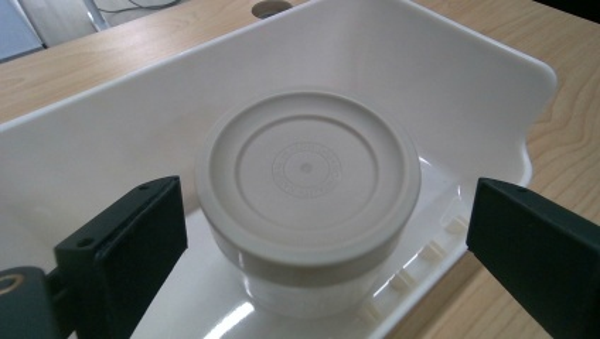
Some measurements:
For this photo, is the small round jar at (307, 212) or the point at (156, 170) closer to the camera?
The small round jar at (307, 212).
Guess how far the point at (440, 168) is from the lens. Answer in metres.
0.212 metres.
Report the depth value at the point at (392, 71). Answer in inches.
8.0 inches.
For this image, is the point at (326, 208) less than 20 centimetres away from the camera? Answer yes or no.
Yes.
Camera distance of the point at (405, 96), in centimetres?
20.7 centimetres.
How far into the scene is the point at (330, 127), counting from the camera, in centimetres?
12.3 centimetres.
